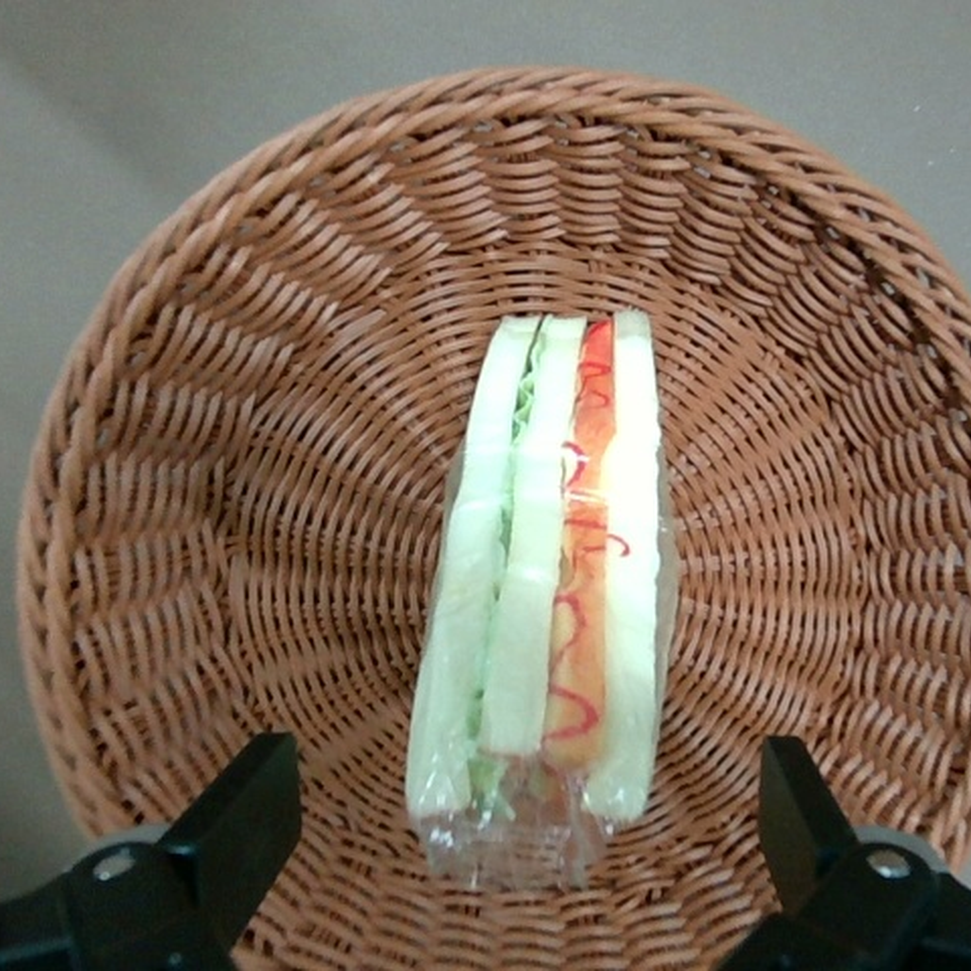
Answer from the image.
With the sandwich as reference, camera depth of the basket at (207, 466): farther.
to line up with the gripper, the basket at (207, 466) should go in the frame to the right.
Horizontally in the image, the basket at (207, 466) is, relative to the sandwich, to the left.
